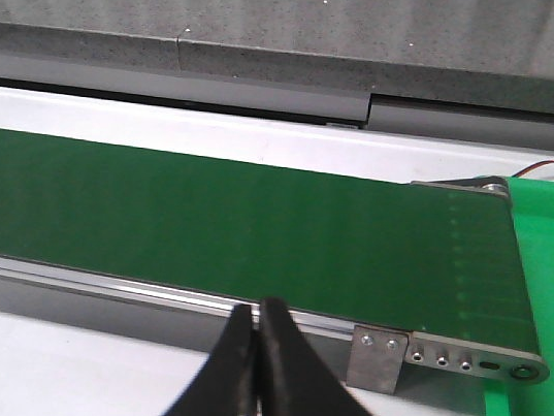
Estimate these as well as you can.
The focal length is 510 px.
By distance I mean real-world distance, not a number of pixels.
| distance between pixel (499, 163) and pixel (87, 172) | 17.0 in. |
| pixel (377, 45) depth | 22.6 in. |
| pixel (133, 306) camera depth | 14.3 in. |
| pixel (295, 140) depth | 23.6 in. |
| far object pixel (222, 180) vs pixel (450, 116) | Pixel (450, 116). |
